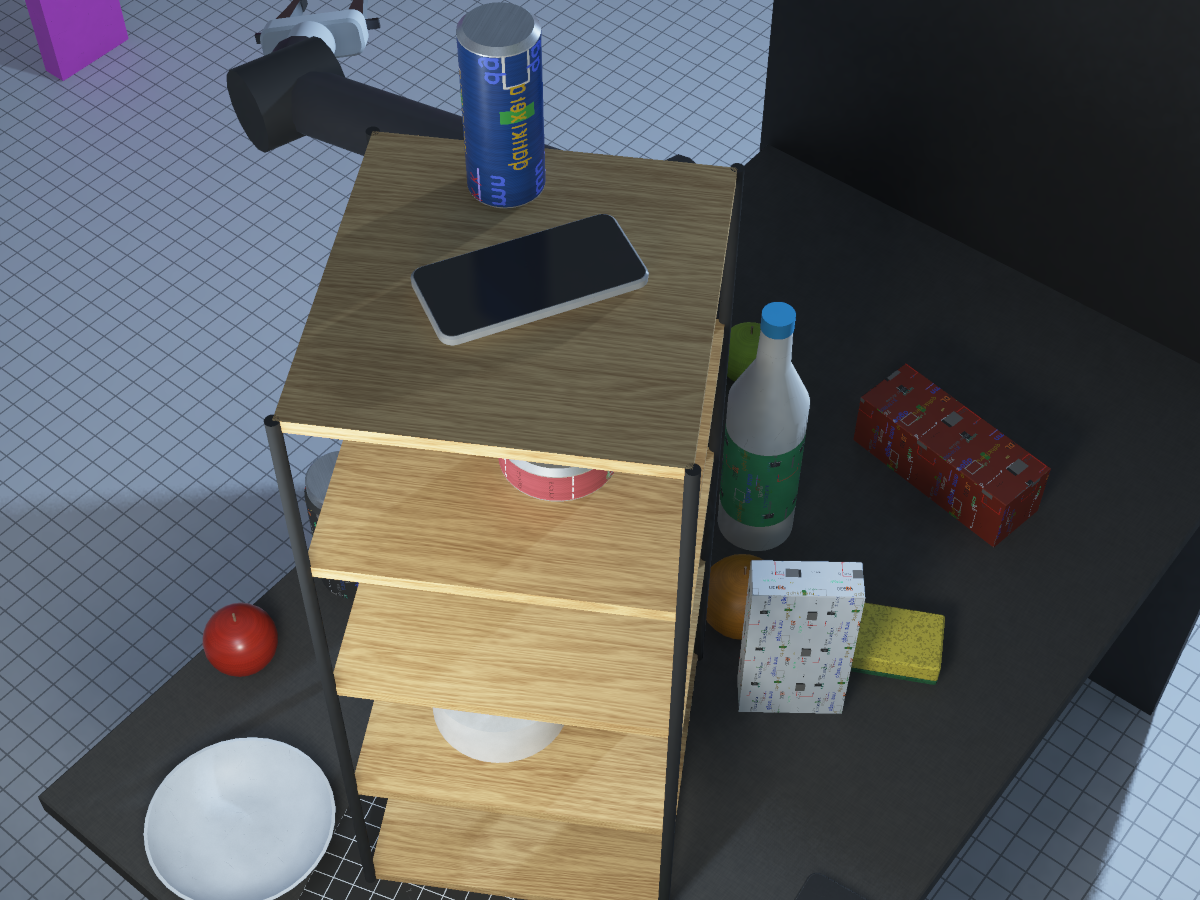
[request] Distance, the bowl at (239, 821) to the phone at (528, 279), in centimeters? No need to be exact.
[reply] 68 cm.
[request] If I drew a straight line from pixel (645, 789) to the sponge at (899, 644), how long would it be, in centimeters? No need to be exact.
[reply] 36 cm.
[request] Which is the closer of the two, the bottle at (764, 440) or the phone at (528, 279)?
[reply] The phone.
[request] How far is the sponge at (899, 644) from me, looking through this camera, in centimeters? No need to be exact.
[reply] 168 cm.
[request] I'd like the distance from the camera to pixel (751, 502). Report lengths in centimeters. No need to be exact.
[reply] 172 cm.
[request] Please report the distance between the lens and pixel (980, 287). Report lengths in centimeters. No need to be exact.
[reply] 201 cm.
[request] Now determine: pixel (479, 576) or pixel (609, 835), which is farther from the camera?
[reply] Pixel (609, 835).
